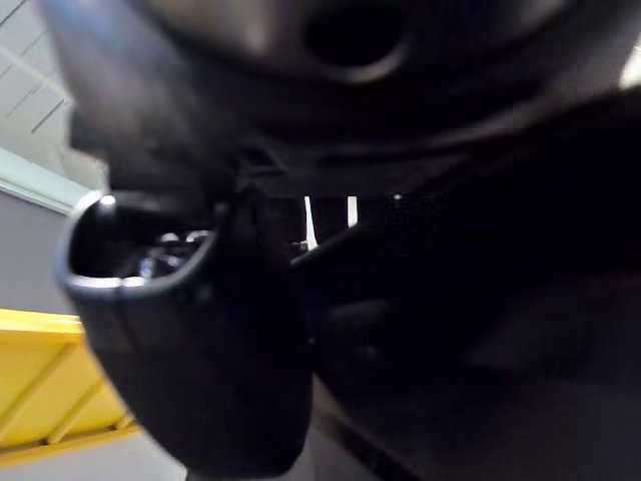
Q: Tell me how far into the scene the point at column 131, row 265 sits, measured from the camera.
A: roughly 6 cm
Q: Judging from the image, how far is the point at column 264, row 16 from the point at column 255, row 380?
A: roughly 6 cm
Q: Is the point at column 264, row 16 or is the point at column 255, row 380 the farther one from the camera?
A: the point at column 255, row 380
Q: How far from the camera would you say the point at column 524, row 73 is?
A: roughly 5 cm
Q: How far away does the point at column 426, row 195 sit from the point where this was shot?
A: roughly 7 cm
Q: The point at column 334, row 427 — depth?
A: roughly 9 cm
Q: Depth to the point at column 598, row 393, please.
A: roughly 7 cm
